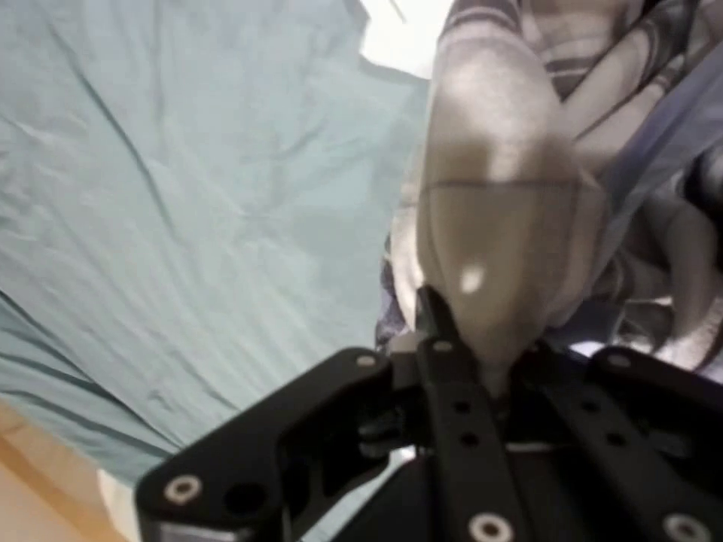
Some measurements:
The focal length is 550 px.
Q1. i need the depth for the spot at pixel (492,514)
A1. 7.1 cm

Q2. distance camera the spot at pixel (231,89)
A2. 59.4 cm

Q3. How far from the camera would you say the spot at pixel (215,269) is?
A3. 77.2 cm

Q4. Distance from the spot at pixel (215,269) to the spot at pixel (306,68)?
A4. 34.0 cm

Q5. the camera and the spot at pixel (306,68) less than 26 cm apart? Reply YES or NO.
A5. NO

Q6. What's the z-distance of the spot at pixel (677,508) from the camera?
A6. 7.3 cm

